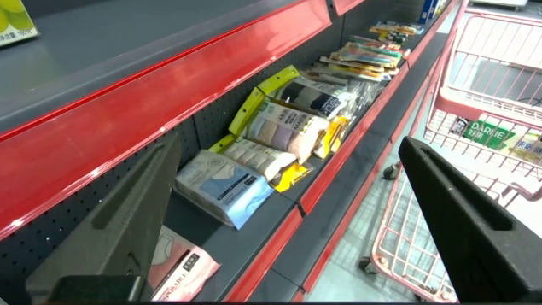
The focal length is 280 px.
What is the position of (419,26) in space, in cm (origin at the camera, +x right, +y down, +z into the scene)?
(67.0, -56.6, 125.4)

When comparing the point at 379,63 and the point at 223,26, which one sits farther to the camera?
the point at 379,63

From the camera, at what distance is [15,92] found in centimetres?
13.1

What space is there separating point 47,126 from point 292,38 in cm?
21.1

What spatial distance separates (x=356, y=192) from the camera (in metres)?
1.025

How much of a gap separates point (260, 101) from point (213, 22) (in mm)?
543

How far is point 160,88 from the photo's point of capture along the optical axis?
170 millimetres

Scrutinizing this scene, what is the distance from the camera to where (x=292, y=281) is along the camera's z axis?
2.696 ft

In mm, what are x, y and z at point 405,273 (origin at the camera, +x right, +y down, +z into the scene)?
(454, 411, 925)

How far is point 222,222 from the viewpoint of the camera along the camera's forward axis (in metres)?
0.540

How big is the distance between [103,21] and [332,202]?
902 mm

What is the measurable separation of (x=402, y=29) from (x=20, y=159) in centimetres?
142.7

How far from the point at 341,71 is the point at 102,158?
90.6 cm

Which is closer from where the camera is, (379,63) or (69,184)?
(69,184)

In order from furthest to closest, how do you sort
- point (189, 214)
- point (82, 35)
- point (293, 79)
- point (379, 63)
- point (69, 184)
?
point (379, 63) > point (293, 79) > point (189, 214) > point (82, 35) > point (69, 184)

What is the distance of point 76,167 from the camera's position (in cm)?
14.4

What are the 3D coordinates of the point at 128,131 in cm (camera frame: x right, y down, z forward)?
(-8.3, -1.2, 16.1)

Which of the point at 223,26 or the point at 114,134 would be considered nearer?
the point at 114,134

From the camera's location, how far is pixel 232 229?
0.526 meters

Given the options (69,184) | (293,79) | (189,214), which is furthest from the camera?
(293,79)

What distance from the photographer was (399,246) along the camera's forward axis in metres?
1.016

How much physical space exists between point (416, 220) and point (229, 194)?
90.2cm

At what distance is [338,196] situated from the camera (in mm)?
1012
